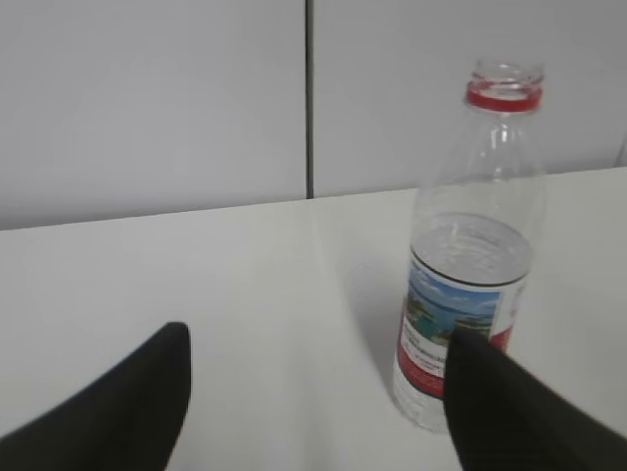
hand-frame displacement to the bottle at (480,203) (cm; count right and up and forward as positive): [+7.4, +0.2, +11.2]
